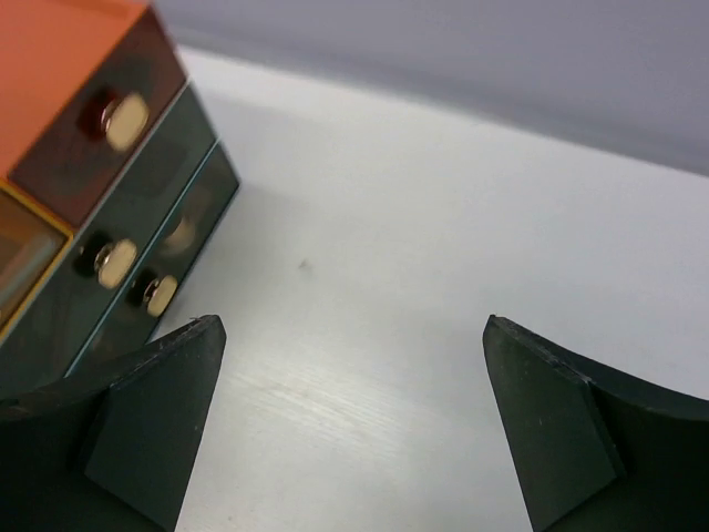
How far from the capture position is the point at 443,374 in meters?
0.419

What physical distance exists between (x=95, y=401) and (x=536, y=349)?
0.315 feet

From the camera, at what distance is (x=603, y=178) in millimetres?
499

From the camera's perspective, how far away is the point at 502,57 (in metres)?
0.490

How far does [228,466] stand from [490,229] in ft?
1.168

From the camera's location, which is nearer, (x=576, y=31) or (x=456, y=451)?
(x=456, y=451)

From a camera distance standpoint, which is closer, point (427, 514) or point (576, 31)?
point (427, 514)

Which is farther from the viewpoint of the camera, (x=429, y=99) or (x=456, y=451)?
(x=429, y=99)

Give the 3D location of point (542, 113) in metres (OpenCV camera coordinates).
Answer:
(0.239, -0.188, 0.540)

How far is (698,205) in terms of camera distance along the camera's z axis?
18.78 inches

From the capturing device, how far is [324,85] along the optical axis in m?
0.588

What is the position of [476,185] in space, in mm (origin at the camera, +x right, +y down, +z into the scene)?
(146, -91, 505)

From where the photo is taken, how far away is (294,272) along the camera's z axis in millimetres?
474

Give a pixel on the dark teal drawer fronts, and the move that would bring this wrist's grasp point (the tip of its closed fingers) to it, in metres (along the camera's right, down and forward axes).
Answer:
(145, 221), offset (-0.179, -0.058, 0.229)

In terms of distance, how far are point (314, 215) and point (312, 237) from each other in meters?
0.029

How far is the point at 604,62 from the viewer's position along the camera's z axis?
0.450 m

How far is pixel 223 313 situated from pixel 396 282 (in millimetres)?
185

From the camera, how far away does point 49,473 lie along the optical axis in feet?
0.218
